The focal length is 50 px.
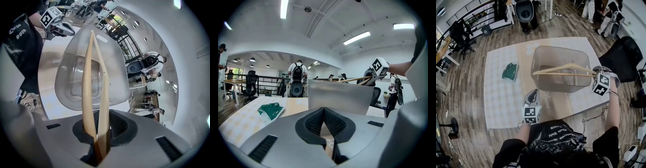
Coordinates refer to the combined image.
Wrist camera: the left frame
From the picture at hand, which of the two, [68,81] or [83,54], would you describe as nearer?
[68,81]

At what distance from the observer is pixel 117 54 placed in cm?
29.2

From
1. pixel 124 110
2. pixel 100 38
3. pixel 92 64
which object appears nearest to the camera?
pixel 100 38

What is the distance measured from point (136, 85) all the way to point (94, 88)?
3.106 m

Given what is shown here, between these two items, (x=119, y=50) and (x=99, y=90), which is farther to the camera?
(x=99, y=90)

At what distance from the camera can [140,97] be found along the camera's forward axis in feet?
11.038

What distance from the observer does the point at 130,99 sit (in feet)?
8.039

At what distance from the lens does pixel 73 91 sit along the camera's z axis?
0.255 metres

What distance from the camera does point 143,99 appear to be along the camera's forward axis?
3.803 metres

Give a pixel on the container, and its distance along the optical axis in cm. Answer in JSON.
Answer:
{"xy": [70, 89], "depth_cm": 24.8}

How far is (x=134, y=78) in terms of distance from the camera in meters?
3.222

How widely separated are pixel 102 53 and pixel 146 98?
19.355ft

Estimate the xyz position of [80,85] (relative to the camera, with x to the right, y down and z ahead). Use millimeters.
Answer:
(-156, 4, 288)

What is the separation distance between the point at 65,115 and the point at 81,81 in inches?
9.30

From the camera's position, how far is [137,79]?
3.219 m

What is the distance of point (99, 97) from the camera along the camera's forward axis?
1.167 feet

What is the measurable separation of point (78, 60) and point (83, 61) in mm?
36

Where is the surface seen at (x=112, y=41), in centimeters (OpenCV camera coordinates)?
(4.3, -26.9, 25.1)
